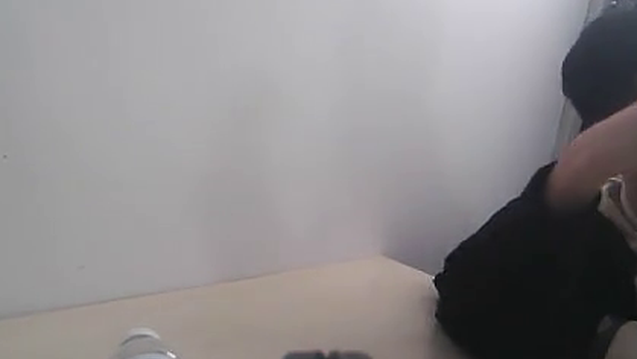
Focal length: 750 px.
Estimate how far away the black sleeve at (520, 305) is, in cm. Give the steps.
Physical size ≈ 21.0 cm
Endpoints: (470, 353), (610, 221)
Apparent size = √((610 − 470)² + (353 − 221)²) = 192 px
Depth = focal length × physical size ÷ apparent size = 750 × 21.0 ÷ 192 = 82.0 cm
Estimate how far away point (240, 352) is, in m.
0.770
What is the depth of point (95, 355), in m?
0.716
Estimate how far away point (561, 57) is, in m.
1.343
